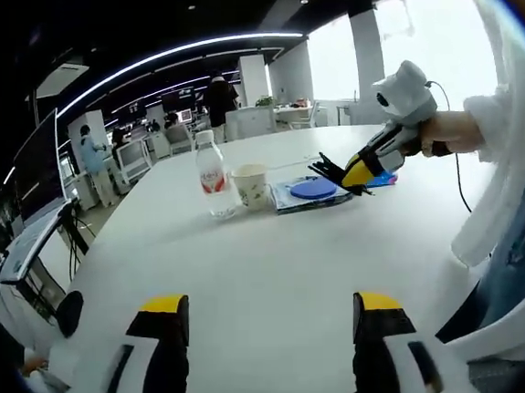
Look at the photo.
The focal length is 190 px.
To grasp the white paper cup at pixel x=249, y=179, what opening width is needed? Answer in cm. 5.7 cm
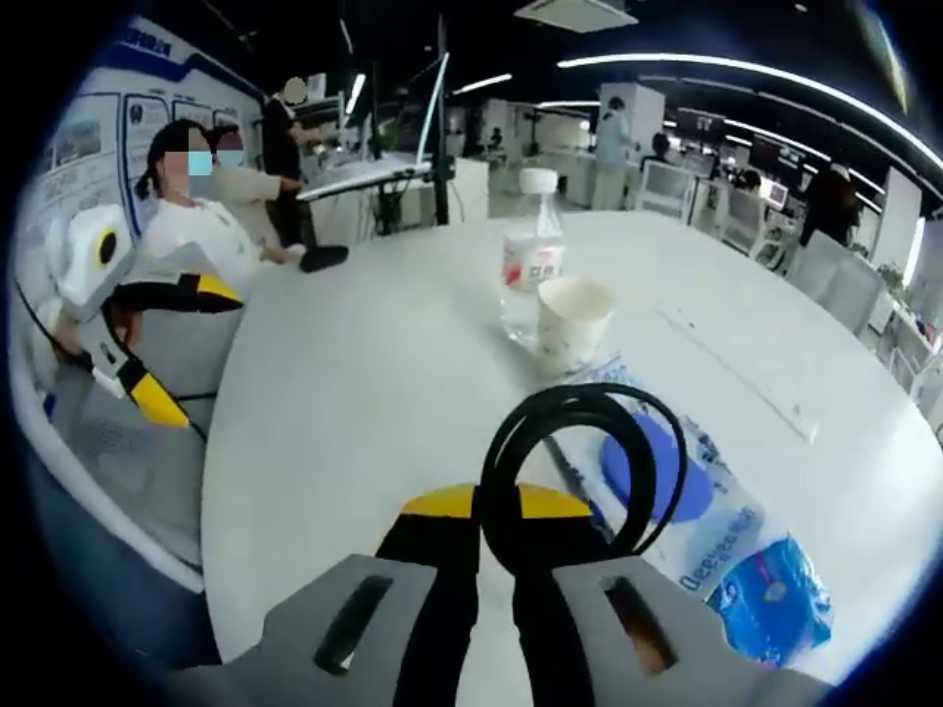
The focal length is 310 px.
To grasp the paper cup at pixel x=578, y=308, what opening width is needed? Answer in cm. 5.7 cm
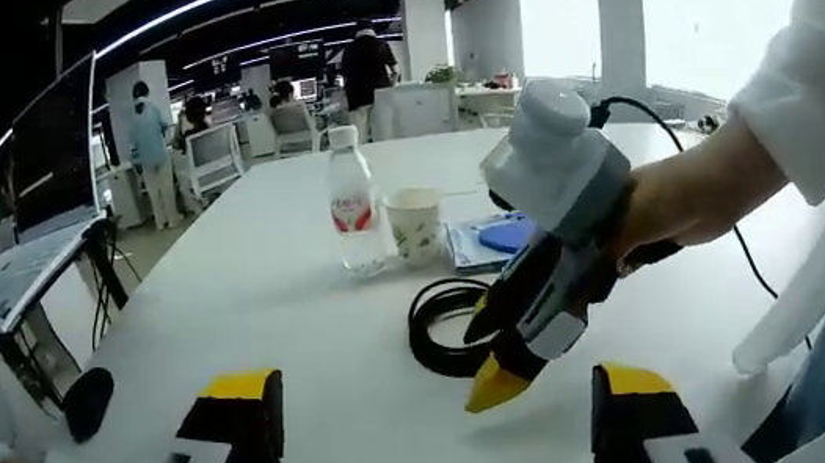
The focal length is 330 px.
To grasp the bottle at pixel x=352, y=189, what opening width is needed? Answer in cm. 4.9 cm
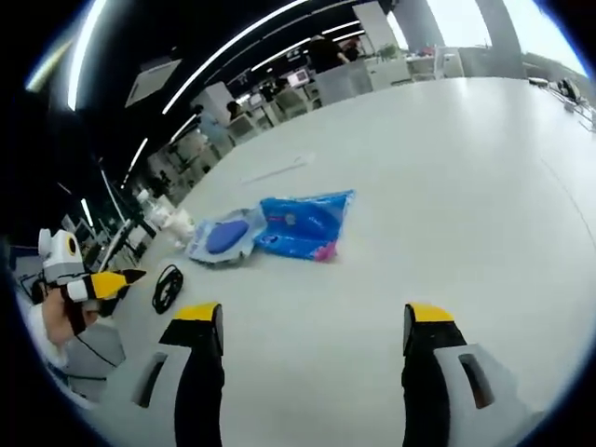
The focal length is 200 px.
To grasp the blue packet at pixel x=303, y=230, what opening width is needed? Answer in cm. 7.5 cm
